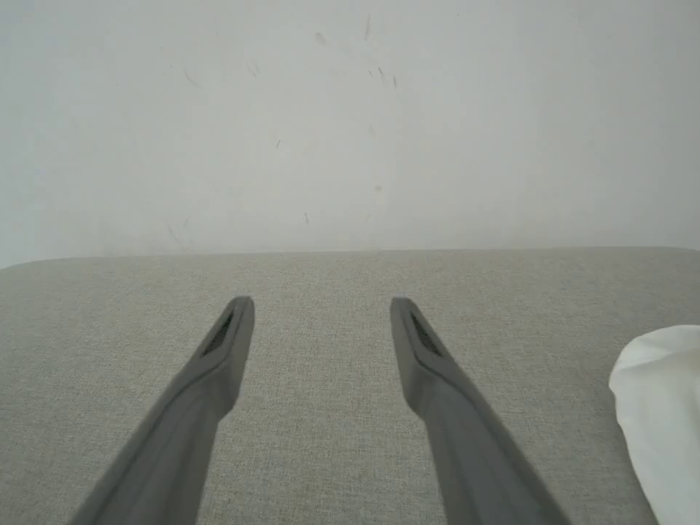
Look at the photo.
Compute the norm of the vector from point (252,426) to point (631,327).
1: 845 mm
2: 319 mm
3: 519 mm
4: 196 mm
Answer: 2
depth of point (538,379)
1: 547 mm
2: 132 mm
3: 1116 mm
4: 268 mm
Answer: 4
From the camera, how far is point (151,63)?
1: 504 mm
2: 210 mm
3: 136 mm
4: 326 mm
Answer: 1
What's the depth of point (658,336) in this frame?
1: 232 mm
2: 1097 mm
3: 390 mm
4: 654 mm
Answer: 1
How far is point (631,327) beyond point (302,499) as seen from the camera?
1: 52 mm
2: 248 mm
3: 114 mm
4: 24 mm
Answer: 3
